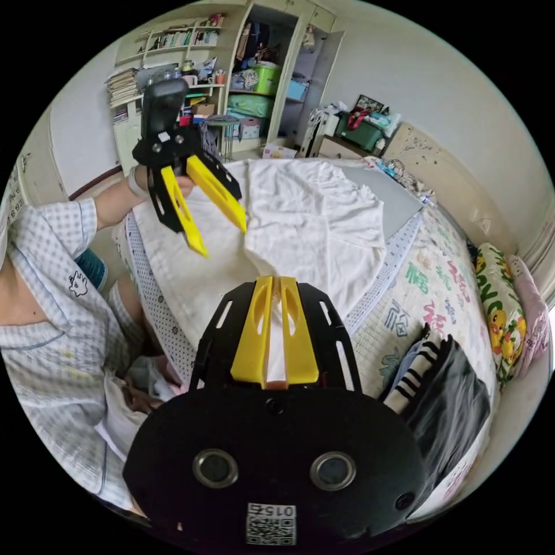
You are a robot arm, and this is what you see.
**Question:** Need the closer of the point at x=402, y=380 and the point at x=361, y=326 to the camera.
**Answer:** The point at x=402, y=380

**Question:** Tell me the distance from the viewpoint to the point at x=396, y=238. I need it in cm.
**Answer:** 50.5 centimeters

**Question:** Note to self: check how much farther the point at x=398, y=199 is from the camera than the point at x=197, y=326. I need it in cm.
**Answer:** 57.9 centimeters

**Question:** Could you work out the distance between the point at x=398, y=199 and the point at x=402, y=380? I need it in cm.
**Answer:** 109.1 centimeters

**Question:** Next: the point at x=387, y=292 or the point at x=385, y=188, which is closer to the camera?
**Answer:** The point at x=387, y=292

**Question:** dist the point at x=396, y=238 to the point at x=387, y=292? I need it in cm.
**Answer:** 28.1 centimeters

**Question:** How far do you reckon the point at x=385, y=188 is from the point at x=197, y=326? I need it in cm.
**Answer:** 125.6 centimeters

